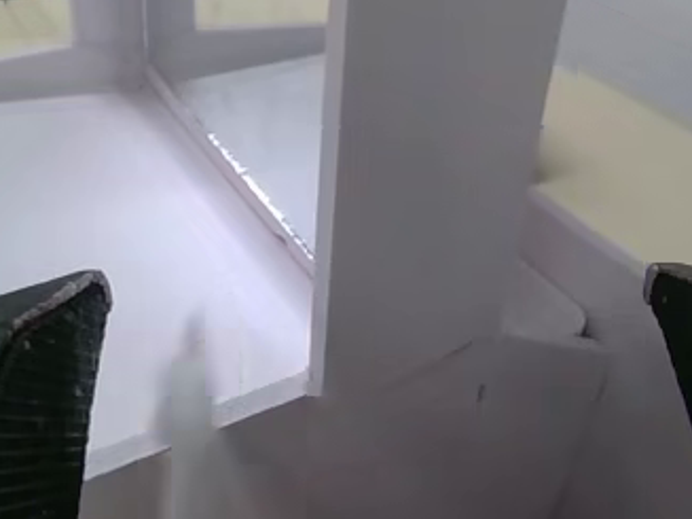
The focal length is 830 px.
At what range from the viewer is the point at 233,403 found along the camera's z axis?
0.129 meters

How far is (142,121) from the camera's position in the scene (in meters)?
0.223

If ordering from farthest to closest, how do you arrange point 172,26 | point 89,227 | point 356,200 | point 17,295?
point 172,26
point 89,227
point 356,200
point 17,295

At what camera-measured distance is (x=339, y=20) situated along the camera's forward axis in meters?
0.099

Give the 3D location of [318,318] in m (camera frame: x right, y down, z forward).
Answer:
(-0.004, 0.009, 0.125)

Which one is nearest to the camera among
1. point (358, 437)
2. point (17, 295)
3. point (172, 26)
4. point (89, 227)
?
point (17, 295)

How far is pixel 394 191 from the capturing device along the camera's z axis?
0.380 ft

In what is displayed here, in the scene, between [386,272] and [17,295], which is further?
[386,272]

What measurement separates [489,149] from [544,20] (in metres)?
0.019

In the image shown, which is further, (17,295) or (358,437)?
(358,437)

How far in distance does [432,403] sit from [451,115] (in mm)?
55

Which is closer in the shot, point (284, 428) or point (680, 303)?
point (680, 303)

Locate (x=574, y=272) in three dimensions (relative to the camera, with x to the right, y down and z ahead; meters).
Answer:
(0.044, 0.002, 0.163)

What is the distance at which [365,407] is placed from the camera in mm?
138

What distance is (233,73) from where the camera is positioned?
247mm

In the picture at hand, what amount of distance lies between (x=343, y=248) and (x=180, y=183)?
92 mm

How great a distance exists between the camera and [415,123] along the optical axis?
0.365 feet

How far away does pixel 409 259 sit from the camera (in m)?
0.124

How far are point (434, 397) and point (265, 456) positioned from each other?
0.032 metres

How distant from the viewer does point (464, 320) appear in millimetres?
138

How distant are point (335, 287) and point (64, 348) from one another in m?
0.044

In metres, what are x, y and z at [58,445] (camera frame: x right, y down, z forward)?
(-0.029, 0.018, 0.082)

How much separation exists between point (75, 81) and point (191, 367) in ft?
0.441
